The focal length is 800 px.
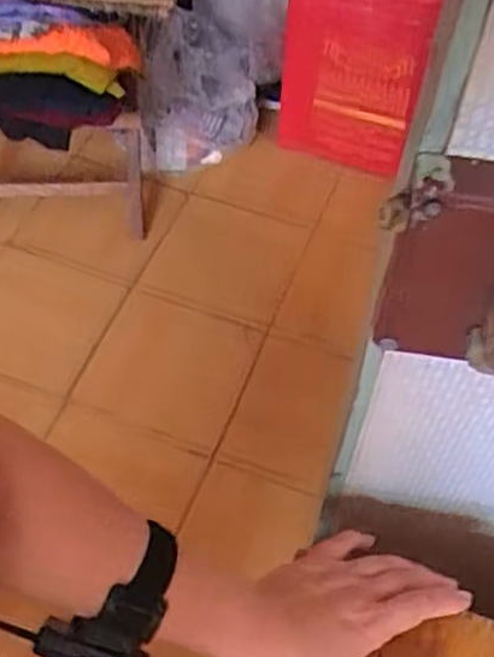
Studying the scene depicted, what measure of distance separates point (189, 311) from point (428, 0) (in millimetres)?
722

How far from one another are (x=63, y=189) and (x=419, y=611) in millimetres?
1278

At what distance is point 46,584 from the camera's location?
423 mm

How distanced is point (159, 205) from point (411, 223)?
4.594 ft

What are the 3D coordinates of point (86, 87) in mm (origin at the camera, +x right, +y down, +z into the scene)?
(-263, -395, 1314)

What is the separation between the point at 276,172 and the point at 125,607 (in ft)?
4.482

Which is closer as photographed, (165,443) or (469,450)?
(469,450)

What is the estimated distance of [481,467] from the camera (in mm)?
569

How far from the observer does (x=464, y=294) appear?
372mm

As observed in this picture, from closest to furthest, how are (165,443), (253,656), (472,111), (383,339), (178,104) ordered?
(472,111) < (383,339) < (253,656) < (165,443) < (178,104)

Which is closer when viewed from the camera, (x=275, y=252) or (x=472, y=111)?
(x=472, y=111)

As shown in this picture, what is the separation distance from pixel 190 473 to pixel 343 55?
0.827 meters

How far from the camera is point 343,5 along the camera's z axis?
1392 millimetres

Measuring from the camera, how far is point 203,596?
1.549ft

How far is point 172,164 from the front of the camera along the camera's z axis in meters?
1.720

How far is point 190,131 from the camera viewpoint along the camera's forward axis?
65.84 inches

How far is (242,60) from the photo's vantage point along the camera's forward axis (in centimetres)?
169.5

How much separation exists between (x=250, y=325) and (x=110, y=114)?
1.620 ft

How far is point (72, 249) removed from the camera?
1630mm

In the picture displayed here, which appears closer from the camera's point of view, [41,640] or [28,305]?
[41,640]

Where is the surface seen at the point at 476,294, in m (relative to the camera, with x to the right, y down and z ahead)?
(0.106, -0.016, 0.369)

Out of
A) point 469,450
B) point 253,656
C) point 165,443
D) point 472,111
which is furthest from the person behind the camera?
point 165,443

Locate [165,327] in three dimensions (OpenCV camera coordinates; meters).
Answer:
(-0.162, -0.001, 1.605)
